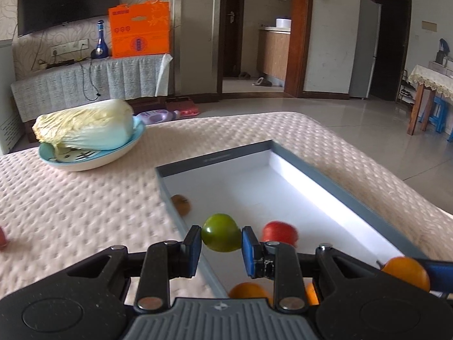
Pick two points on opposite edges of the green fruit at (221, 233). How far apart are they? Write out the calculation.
Physical size ≈ 2.5 cm
Opposite edges: (221, 213), (221, 252)
Size in the image = 252 − 213 = 39 px
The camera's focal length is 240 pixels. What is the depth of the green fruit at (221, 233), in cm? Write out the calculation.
Distance from the camera = focal length × physical size / size in the image = 240 × 2.5 / 39 = 15.4 cm
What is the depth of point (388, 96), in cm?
320.9
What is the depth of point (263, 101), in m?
2.394
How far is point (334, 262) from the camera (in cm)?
8.2
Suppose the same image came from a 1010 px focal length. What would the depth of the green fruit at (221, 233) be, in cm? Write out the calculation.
Distance from the camera = focal length × physical size / size in the image = 1010 × 2.5 / 39 = 64.7 cm
